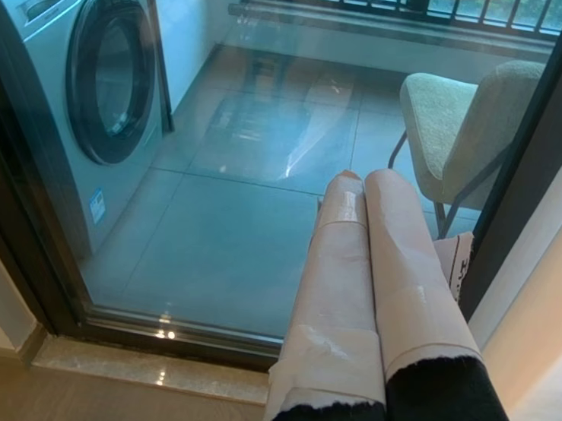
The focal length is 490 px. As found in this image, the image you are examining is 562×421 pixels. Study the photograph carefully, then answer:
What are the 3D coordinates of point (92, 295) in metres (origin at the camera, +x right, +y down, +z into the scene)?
(-0.478, 0.221, 1.292)

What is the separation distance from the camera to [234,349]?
4.081ft

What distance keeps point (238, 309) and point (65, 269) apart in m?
0.421

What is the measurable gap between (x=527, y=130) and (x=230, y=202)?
54.6 centimetres

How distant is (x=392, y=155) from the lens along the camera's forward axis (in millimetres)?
809

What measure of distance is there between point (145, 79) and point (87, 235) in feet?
1.521

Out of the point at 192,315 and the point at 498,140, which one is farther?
the point at 192,315

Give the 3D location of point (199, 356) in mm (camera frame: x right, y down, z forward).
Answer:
(-207, 383, 1285)

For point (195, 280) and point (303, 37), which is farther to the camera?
point (195, 280)

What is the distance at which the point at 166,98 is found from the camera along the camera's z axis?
833 mm

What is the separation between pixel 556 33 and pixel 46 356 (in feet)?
4.517

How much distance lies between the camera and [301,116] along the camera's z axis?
2.611 ft

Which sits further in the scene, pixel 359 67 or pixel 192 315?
pixel 192 315

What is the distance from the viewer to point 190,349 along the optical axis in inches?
50.26

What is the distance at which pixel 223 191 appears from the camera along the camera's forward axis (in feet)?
3.099

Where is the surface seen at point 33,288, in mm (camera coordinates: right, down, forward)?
(-596, 191, 1236)

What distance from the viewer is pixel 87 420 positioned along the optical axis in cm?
119.8

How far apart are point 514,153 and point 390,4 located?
0.943 feet

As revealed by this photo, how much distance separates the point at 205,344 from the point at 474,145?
84.1 cm

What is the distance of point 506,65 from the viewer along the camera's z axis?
65.0 centimetres

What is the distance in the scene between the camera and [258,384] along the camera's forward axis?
1.198 metres
